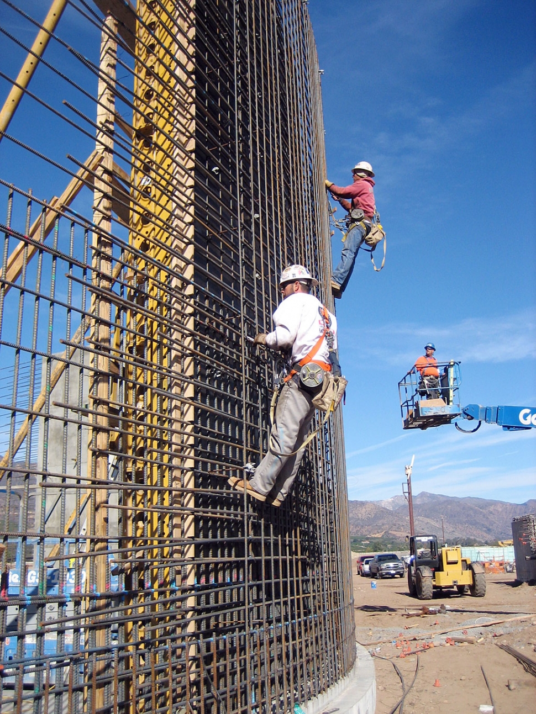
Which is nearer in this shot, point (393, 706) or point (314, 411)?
point (314, 411)

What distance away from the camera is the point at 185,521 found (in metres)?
4.13

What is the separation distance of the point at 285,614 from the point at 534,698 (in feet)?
16.0

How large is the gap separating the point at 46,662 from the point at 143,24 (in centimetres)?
393

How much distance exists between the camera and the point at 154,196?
15.3ft

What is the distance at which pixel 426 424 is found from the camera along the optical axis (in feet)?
53.5

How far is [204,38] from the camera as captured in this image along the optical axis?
16.6 ft

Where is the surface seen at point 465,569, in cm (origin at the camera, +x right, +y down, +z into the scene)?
(669, 718, 2094)

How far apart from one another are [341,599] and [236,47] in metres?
5.71

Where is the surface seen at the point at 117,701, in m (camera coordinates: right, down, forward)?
(-0.71, 1.63, 2.92)

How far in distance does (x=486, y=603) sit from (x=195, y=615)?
58.2 feet

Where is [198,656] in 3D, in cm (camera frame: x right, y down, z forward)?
(-41, 177, 365)

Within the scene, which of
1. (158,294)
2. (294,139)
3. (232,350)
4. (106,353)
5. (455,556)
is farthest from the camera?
(455,556)

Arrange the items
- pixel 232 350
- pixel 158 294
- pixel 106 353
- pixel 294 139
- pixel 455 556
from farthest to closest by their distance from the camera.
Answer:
pixel 455 556 → pixel 294 139 → pixel 232 350 → pixel 158 294 → pixel 106 353

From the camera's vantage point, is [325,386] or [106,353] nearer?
[106,353]

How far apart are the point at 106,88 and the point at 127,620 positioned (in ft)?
9.91

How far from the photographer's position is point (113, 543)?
4.64 m

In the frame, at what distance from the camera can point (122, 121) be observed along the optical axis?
3898 mm

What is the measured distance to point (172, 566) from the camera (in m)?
3.61

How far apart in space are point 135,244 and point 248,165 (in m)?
1.73

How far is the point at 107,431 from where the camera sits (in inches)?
129

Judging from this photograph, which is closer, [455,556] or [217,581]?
[217,581]

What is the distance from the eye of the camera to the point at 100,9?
547cm
